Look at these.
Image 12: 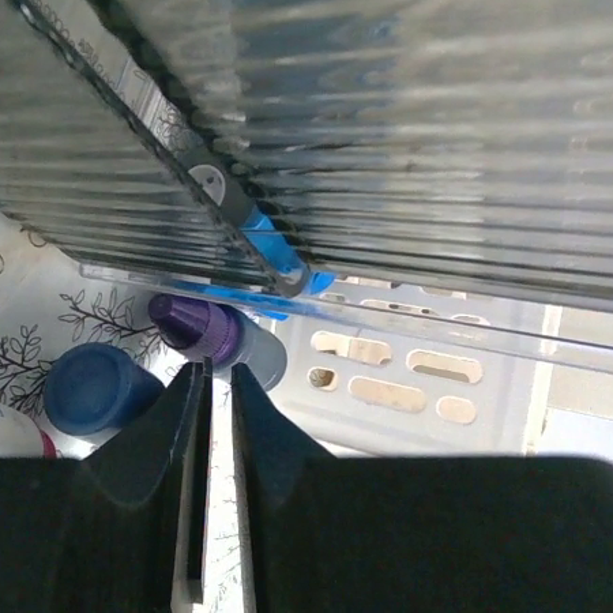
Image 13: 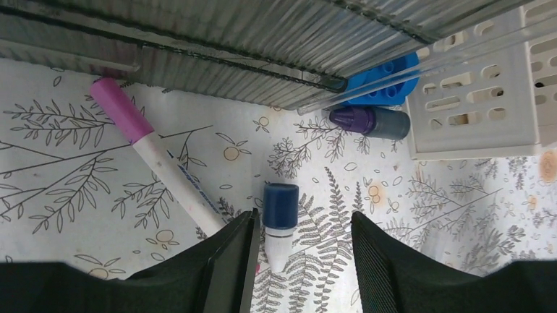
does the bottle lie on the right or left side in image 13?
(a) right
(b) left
a
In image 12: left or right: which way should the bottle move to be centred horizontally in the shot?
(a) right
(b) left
a
